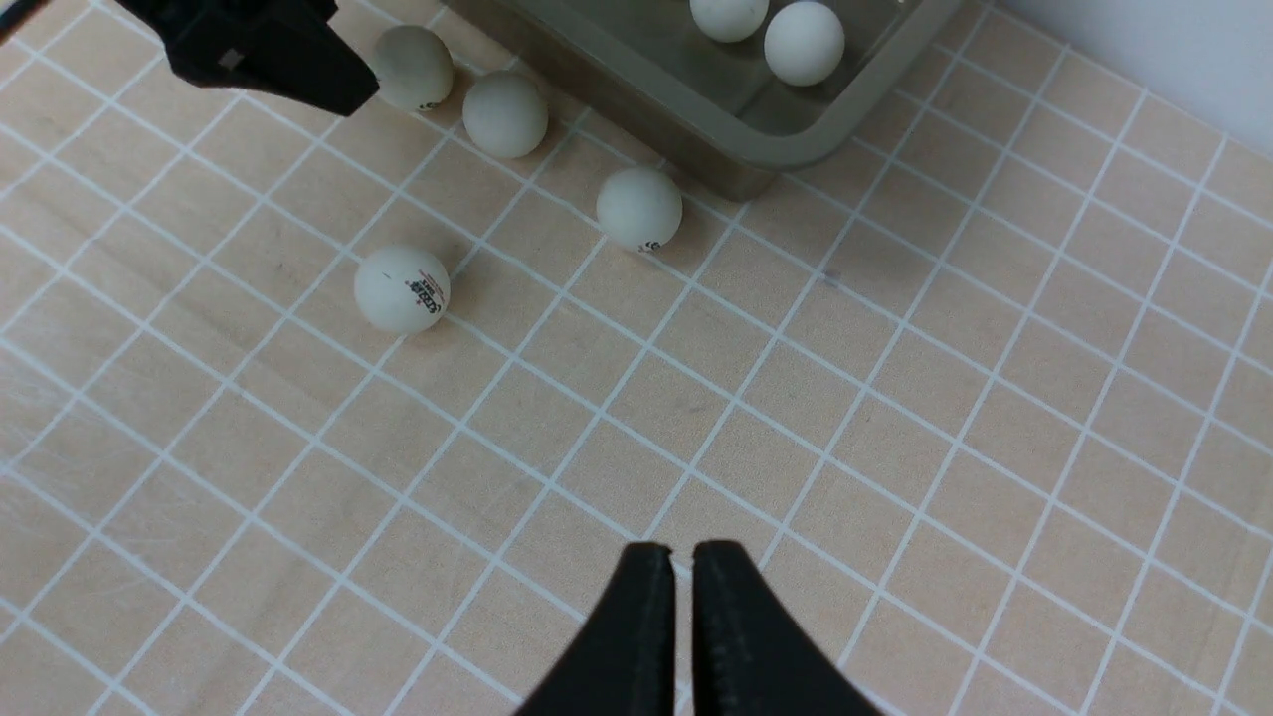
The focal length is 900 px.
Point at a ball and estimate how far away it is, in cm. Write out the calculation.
Location: (400, 279)
Endpoints: (354, 289), (450, 289)
Size in pixels = 450 − 354 = 96 px
Real size ≈ 3.9 cm
Distance = focal length × real size / size in pixels = 900 × 3.9 / 96 = 36.6 cm
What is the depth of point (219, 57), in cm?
29.8
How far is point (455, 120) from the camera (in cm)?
45.3
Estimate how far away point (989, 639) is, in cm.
38.3
